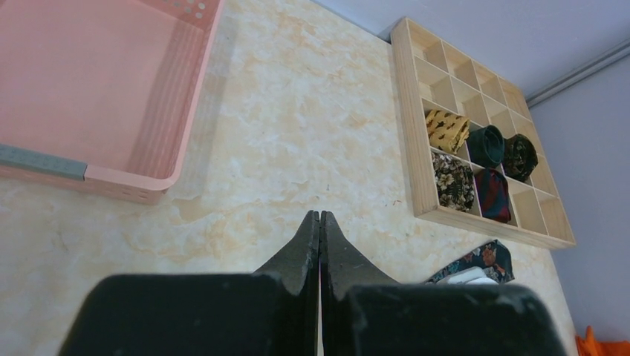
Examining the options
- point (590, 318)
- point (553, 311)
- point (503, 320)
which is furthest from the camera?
point (590, 318)

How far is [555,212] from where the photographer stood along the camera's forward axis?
0.73 metres

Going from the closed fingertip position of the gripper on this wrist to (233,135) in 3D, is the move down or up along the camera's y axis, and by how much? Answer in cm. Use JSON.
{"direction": "up", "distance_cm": 7.5}

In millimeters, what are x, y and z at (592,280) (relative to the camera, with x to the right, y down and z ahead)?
(603, 227, 702)

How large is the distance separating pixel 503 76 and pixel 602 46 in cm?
20.8

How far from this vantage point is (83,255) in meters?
0.28

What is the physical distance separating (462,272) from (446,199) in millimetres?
123

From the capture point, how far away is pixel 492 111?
76.9 centimetres

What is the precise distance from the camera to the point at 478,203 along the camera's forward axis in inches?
21.93

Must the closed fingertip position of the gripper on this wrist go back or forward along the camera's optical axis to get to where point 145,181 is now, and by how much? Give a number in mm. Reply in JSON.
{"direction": "forward", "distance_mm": 108}

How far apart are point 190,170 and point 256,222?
0.10 m

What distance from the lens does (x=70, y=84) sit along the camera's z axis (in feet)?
1.09

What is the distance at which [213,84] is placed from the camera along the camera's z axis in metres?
0.43

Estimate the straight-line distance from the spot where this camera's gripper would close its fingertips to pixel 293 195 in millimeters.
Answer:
278

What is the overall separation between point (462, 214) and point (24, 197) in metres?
0.55

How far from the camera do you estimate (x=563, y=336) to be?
626 millimetres

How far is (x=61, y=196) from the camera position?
0.961 feet

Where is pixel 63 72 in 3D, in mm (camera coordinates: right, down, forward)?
(-269, -111, 332)

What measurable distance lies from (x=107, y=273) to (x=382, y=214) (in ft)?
1.18

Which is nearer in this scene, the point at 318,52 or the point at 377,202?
the point at 377,202

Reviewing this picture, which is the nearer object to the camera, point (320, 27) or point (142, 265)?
point (142, 265)

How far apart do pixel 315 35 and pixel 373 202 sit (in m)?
0.32

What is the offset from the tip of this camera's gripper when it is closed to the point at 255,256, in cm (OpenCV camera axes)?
(-7.4, 7.0, 21.8)

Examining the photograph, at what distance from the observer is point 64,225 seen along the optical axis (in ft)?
0.94

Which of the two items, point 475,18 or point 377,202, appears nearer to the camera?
point 377,202

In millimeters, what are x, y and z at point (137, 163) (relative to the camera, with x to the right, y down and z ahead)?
(-192, -15, 336)

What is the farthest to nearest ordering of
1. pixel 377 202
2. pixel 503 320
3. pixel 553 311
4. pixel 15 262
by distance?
pixel 553 311 → pixel 377 202 → pixel 15 262 → pixel 503 320
